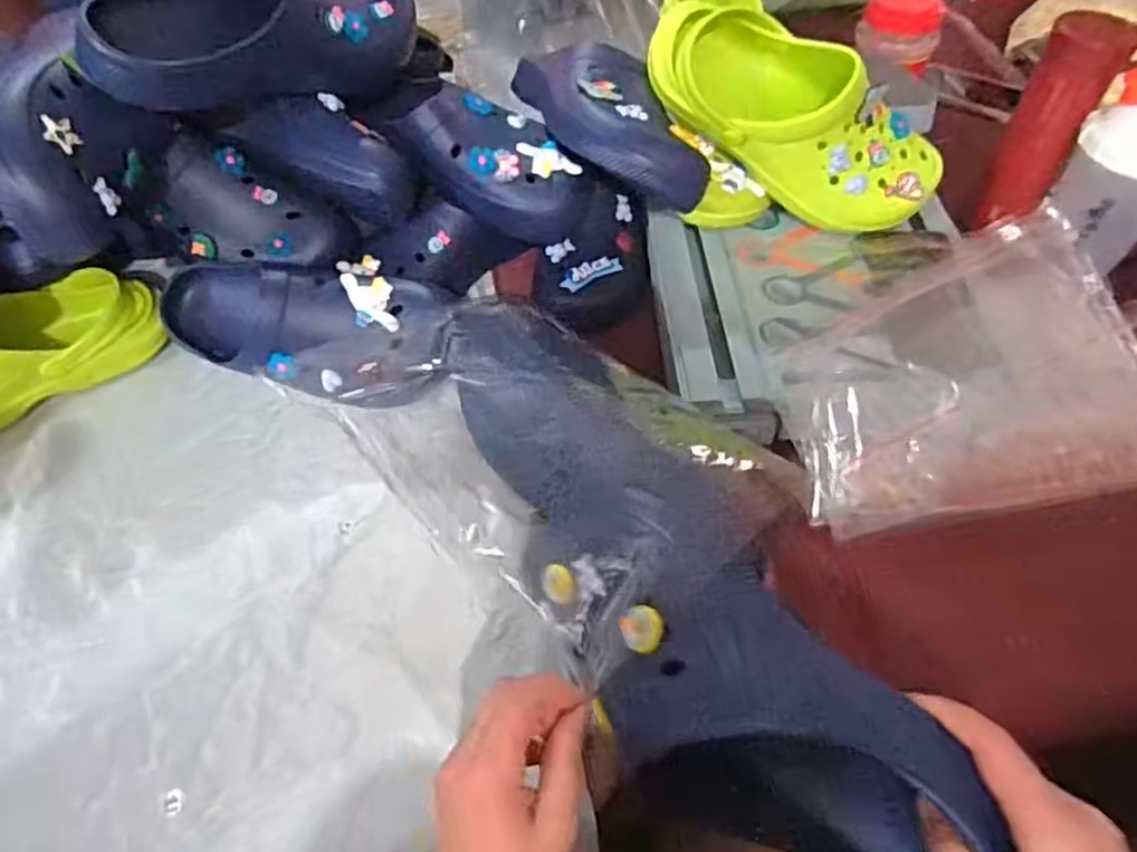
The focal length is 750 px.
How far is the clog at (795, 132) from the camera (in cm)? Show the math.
Endpoints: (672, 9), (918, 215)
Real size ≈ 27.9 cm
Apparent size = √((918 - 672)² + (215 - 9)²) = 321 px
Depth = focal length · real size / apparent size = 750 · 27.9 / 321 = 65.2 cm
